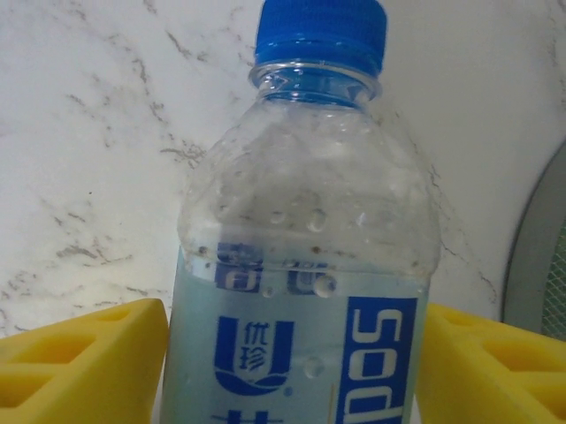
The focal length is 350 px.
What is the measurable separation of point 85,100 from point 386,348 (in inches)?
3.98

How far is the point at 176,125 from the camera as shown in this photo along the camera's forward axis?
106 mm

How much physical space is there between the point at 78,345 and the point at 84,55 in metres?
0.08

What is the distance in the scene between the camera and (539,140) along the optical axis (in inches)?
6.11

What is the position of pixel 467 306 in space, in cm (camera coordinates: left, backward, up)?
(-8.0, -14.9, -4.2)

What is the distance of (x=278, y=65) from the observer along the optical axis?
7.9 cm

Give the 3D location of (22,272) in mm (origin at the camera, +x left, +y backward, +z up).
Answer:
(73, -96, -17)

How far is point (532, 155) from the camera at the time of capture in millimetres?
155

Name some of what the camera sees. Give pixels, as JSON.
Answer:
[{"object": "blue-capped water bottle", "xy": [306, 222]}]

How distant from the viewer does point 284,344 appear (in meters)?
0.06

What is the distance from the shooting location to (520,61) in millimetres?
148

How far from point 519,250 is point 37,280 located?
0.18 meters

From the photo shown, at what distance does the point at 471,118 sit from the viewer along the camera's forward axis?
0.466 ft

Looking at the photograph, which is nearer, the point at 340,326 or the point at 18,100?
the point at 340,326

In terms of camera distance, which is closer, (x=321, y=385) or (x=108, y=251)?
(x=321, y=385)

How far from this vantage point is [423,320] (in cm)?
7.3

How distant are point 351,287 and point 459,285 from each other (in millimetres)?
105
